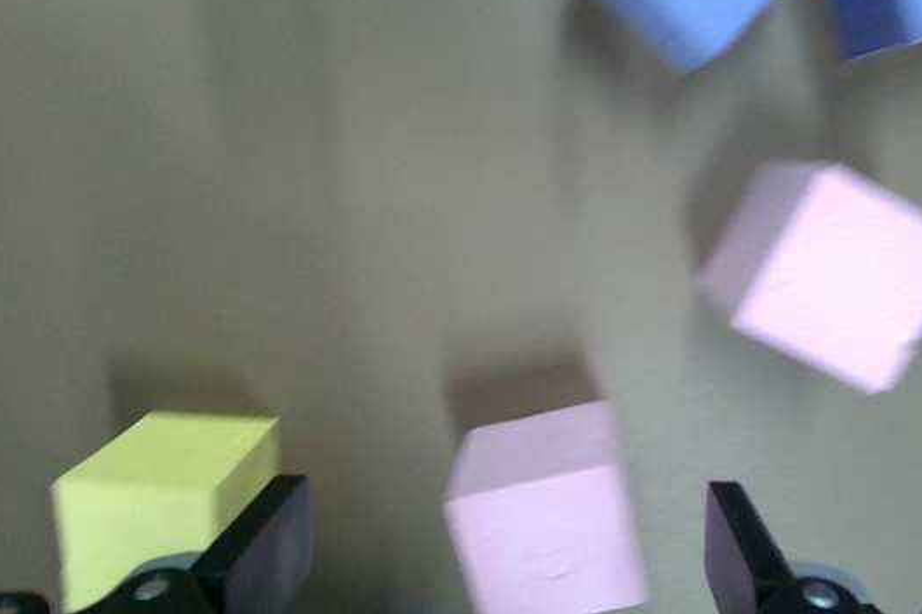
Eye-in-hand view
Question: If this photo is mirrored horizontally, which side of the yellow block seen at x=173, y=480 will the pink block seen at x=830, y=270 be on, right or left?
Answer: left

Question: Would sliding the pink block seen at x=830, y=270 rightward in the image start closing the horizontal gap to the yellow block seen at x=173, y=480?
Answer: no

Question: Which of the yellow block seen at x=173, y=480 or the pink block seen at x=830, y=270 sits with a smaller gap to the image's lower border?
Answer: the yellow block

